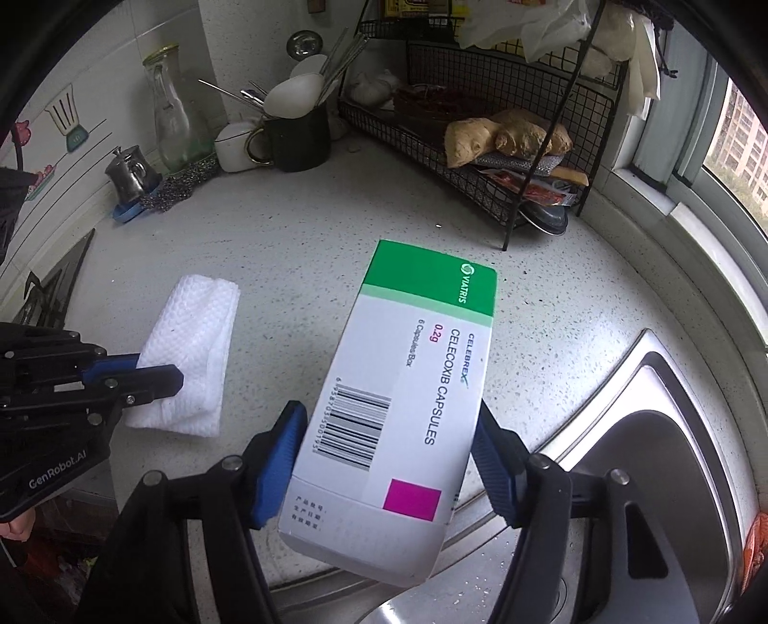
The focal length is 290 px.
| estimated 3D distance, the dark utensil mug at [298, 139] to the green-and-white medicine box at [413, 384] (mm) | 364 |
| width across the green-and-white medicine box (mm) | 55 |
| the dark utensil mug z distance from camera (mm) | 310 |
